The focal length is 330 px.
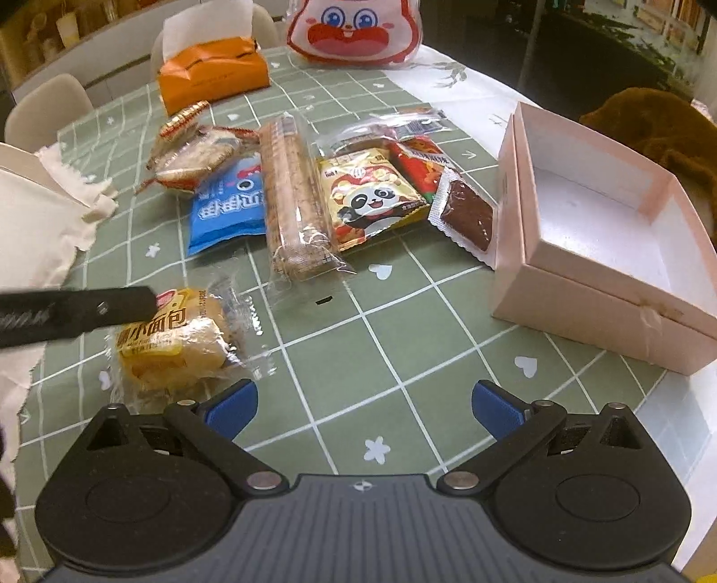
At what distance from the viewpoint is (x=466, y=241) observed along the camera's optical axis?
214 millimetres

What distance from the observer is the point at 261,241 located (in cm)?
23.1

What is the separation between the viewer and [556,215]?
251mm

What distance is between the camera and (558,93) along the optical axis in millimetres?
1582

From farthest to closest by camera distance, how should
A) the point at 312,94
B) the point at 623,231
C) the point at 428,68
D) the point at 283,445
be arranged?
the point at 428,68 > the point at 312,94 > the point at 623,231 > the point at 283,445

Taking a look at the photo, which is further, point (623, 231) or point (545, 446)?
point (623, 231)

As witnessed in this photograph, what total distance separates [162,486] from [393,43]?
21.90 inches

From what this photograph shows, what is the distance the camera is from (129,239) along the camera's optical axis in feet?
0.770

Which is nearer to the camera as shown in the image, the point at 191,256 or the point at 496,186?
the point at 191,256

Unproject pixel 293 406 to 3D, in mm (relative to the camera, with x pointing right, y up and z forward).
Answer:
(-36, -55, 168)

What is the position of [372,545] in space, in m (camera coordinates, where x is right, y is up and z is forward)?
(0.002, -0.036, 0.041)

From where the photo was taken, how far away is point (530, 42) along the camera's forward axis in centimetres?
152.0

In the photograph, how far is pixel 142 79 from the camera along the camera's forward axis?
820 millimetres

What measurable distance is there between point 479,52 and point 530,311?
2414 mm

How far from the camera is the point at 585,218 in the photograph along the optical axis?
0.253m

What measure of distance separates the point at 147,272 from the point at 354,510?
23.9 cm

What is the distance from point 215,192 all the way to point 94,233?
0.139 m

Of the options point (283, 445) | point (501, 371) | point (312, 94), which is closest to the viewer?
point (283, 445)

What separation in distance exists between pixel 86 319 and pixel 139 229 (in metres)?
0.179

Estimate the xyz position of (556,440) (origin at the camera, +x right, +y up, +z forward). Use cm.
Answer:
(5.2, -3.6, 7.3)

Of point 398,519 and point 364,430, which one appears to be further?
point 364,430

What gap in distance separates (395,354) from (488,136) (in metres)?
0.279

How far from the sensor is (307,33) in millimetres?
383
